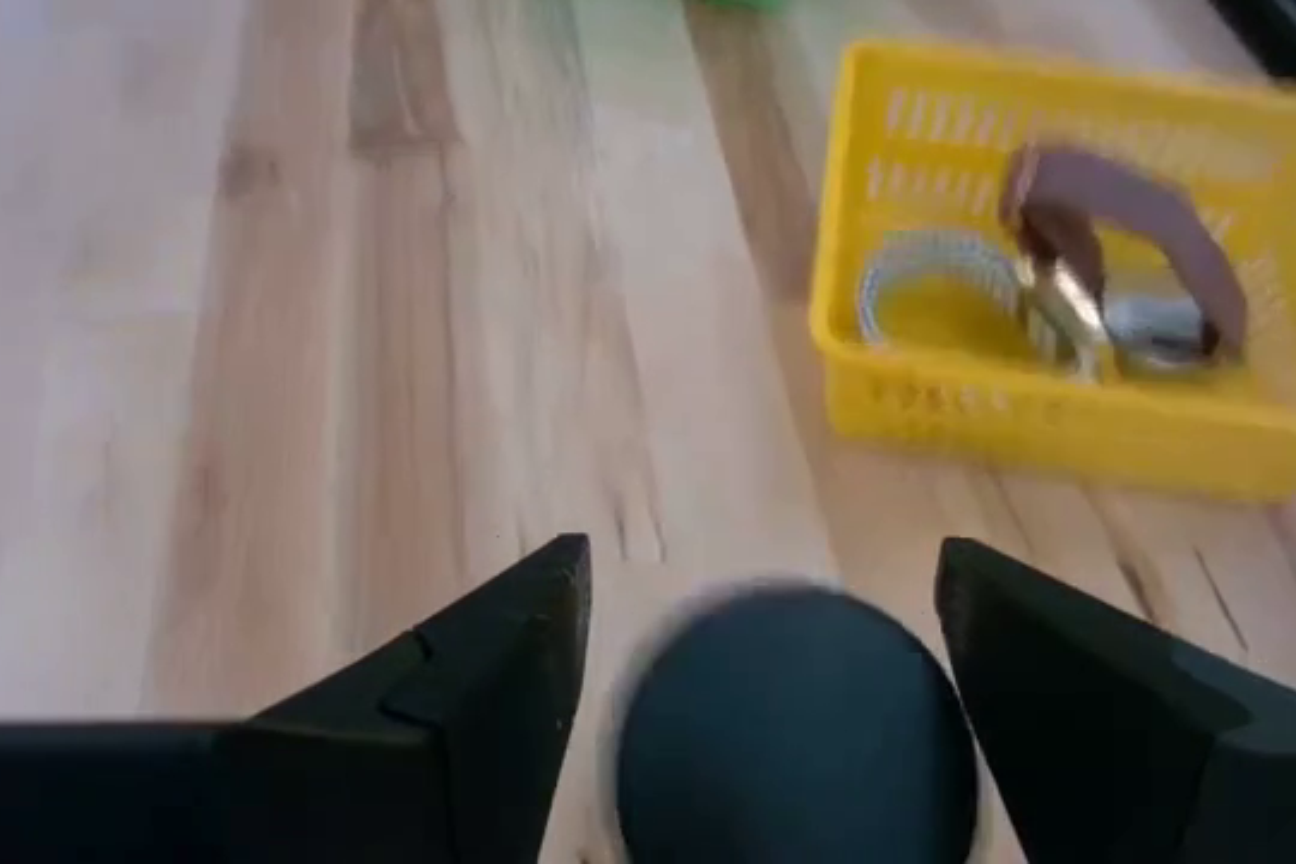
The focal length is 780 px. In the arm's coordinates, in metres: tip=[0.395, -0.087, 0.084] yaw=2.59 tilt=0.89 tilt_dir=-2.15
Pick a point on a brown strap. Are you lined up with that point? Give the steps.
Brown strap: pixel (1071, 190)
Spot straight below the gripper: (723, 710)
Offset right in the picture ~ 0.090 m
Offset up in the picture ~ 0.119 m
Picture right, in the arm's axes = (cos(yaw), sin(yaw)) = (cos(2.59), sin(2.59)) = (-0.852, 0.524)
Picture up, in the arm's axes = (-sin(yaw), cos(yaw)) = (-0.524, -0.852)
Move = offset right * picture right + offset up * picture up = 0.090 * (-0.852, 0.524) + 0.119 * (-0.524, -0.852) = (-0.139, -0.054) m
Target = tip + move = (0.395, -0.087) + (-0.139, -0.054) = (0.256, -0.141) m
Length of the move = sqrt((-0.139)**2 + (-0.054)**2) = 0.149 m
Lined up (within 0.02 m)? 0.149 >= 0.02, so no
